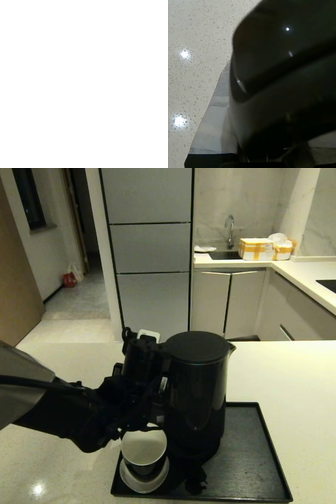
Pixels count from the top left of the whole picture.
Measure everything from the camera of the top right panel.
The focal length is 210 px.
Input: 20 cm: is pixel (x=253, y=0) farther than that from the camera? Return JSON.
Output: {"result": true}
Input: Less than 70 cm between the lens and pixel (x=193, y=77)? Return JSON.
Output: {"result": true}
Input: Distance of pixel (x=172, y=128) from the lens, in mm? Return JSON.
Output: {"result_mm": 322}
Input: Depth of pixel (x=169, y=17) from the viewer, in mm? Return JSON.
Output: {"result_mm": 421}
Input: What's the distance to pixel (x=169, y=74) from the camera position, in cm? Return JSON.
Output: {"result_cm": 36}
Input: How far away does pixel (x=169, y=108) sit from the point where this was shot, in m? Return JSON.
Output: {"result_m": 0.34}
